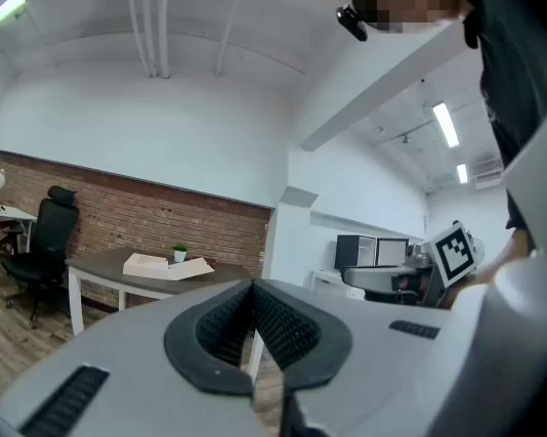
Q1. Compute the depth of point (152, 223) in camera coordinates. (Unit: m)
A1. about 1.24 metres

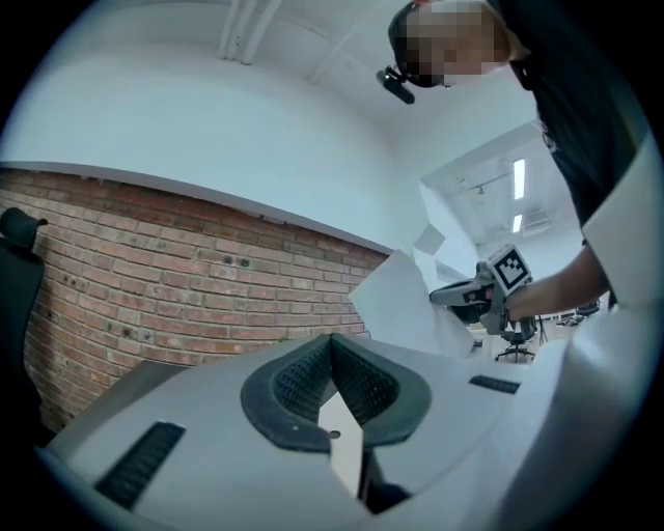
Q2. Compute the depth of point (469, 291) in camera coordinates. (Unit: m)
A2. about 0.22 metres

